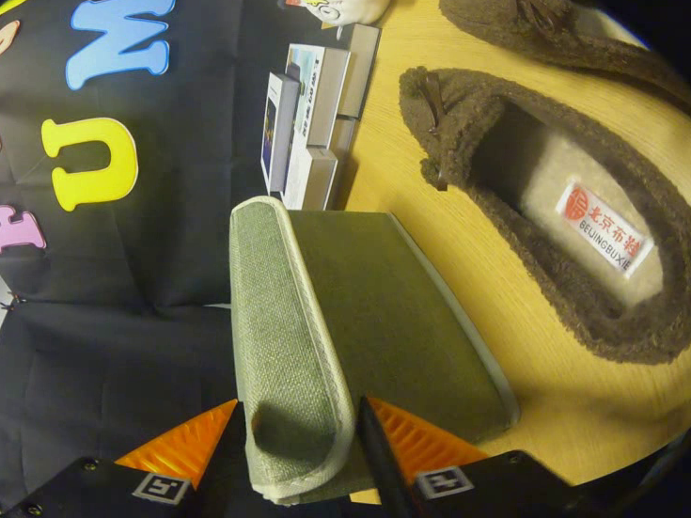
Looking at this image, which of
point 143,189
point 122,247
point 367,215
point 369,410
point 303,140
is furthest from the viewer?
point 122,247

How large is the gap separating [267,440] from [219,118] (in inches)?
31.10

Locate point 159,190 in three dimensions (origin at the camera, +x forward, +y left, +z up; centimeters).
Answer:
(75.1, 52.2, 24.0)

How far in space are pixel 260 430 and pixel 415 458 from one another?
75 millimetres

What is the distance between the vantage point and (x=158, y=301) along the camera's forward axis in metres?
1.05

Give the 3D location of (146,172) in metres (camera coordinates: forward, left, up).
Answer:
(0.697, 0.538, 0.292)

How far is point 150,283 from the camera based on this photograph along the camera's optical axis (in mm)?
980

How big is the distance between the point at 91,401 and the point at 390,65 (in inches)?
46.16

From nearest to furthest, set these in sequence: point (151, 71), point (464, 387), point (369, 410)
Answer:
point (369, 410), point (464, 387), point (151, 71)

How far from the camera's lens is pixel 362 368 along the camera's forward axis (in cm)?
17.3

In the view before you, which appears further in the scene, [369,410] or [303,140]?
[303,140]

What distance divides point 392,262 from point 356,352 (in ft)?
0.35

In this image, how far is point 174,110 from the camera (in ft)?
1.97

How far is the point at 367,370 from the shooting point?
0.565ft

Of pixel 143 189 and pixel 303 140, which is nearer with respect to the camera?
pixel 303 140

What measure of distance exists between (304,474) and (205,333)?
1006 mm

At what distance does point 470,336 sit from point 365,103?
0.34 meters

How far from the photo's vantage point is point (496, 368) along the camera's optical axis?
7.89 inches

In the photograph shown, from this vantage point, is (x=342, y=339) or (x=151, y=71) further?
(x=151, y=71)

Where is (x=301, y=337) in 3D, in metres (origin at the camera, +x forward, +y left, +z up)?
(0.150, 0.022, -0.046)

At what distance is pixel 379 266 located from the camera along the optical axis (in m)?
0.25

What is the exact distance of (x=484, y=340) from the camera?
22.1 centimetres

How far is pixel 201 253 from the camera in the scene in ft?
3.13
